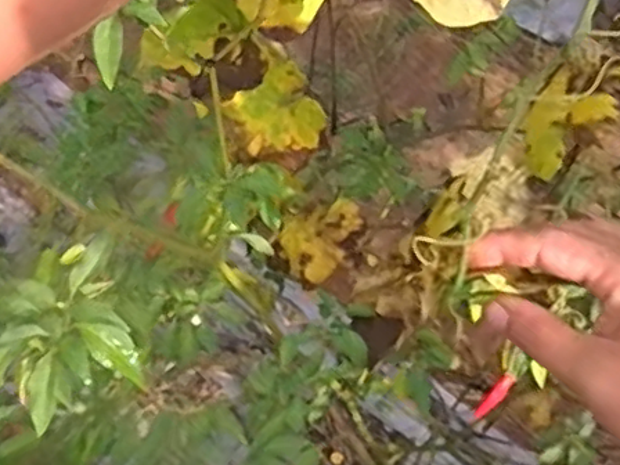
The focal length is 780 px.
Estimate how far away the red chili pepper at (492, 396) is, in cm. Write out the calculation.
Endpoints: (513, 376), (474, 418)
Physical span ≈ 3.4 cm
Span in the image = √((513 − 474)² + (418 − 376)²) = 57 px
Depth = focal length × physical span ÷ span in the image = 780 × 3.4 ÷ 57 = 46.5 cm
